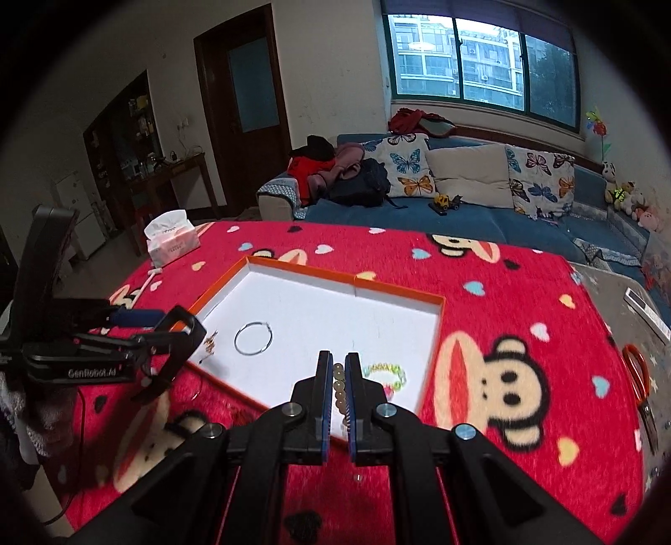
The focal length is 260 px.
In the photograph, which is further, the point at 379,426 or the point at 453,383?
the point at 453,383

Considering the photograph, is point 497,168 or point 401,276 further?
point 497,168

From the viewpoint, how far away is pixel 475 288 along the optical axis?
0.28 m

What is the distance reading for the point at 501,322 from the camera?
23.3 centimetres

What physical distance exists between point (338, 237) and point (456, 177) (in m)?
1.15

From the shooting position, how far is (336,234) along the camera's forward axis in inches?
16.09

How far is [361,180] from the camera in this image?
1.19 meters

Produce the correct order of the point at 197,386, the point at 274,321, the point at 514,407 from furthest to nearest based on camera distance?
the point at 274,321 > the point at 197,386 > the point at 514,407

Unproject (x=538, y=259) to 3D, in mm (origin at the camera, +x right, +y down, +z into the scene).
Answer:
(311, -48, 307)

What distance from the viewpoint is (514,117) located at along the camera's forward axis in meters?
1.20

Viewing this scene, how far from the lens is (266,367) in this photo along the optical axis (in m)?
0.23

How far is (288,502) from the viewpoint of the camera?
0.14m

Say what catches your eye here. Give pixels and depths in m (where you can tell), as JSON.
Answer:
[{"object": "multicoloured bead bracelet", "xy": [388, 375]}, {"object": "brown bead bracelet", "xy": [339, 386]}, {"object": "tray", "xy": [399, 289], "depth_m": 0.261}, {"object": "tissue pack", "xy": [171, 239], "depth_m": 0.393}, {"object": "red monkey-print cloth", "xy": [503, 336], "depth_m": 0.219}, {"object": "silver bangle", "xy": [253, 338]}]

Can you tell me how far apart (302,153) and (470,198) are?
35.80 inches

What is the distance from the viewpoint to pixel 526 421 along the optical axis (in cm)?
14.9

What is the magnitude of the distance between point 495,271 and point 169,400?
411 mm

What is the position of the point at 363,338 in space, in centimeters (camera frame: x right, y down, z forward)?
(2.6, 4.6, 24.4)

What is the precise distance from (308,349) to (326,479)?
0.401ft
